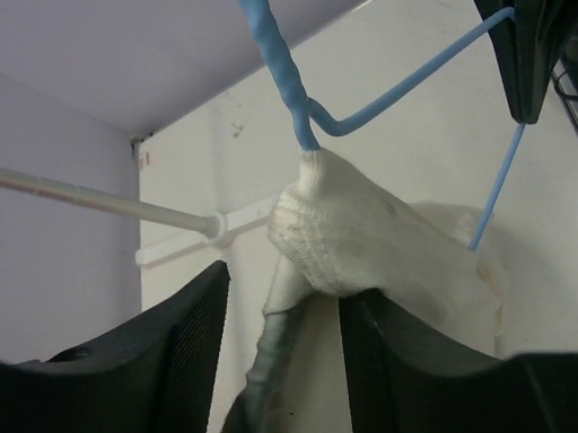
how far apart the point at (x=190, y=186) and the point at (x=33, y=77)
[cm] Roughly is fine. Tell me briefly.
34 cm
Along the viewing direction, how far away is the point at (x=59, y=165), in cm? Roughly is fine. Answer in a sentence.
That's 80 cm.
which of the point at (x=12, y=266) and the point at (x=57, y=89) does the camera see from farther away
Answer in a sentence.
The point at (x=57, y=89) is further.
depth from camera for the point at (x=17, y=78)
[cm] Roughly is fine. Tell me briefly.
78 cm or so.
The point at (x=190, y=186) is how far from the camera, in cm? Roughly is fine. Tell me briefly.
Around 79 cm.
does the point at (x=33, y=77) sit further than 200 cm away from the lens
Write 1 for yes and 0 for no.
0
